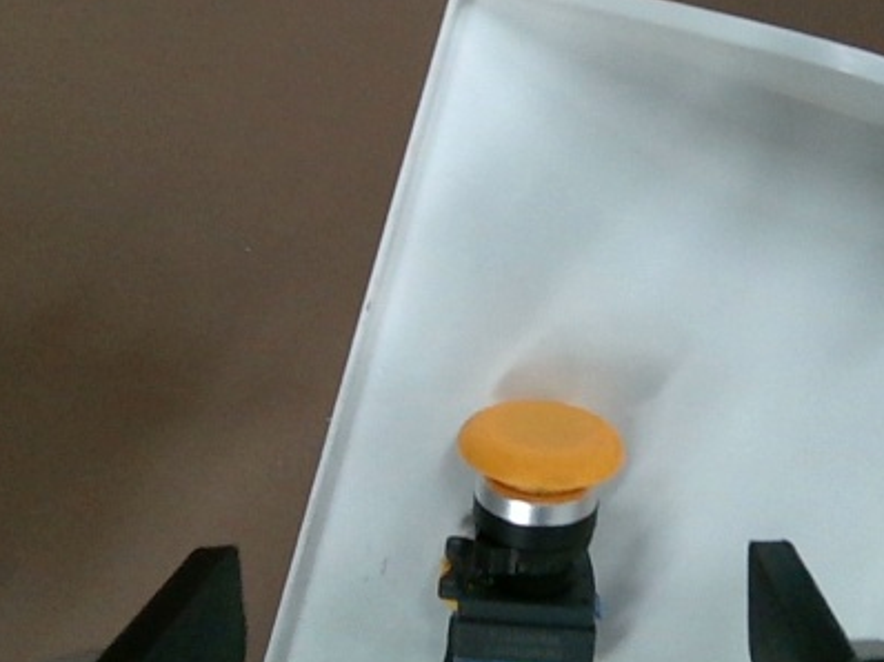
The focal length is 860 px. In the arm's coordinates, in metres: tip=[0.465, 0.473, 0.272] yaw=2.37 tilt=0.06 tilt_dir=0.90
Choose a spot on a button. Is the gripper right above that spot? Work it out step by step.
Button: at (534, 567)
Going straight down, the gripper lands at: (503, 464)
Offset right in the image ≈ 0.007 m
Offset up in the image ≈ -0.026 m
Image right, in the arm's axes = (cos(yaw), sin(yaw)) = (cos(2.37), sin(2.37)) = (-0.717, 0.697)
Image up, in the arm's axes = (-sin(yaw), cos(yaw)) = (-0.697, -0.717)
Move = offset right * image right + offset up * image up = 0.007 * (-0.717, 0.697) + (-0.026) * (-0.697, -0.717) = (0.013, 0.024) m
New position = tip + move = (0.465, 0.473) + (0.013, 0.024) = (0.478, 0.497) m
Length of the move = sqrt(0.013^2 + 0.024^2) = 0.027 m
Lined up (within 0.02 m)? 0.027 >= 0.02, so no
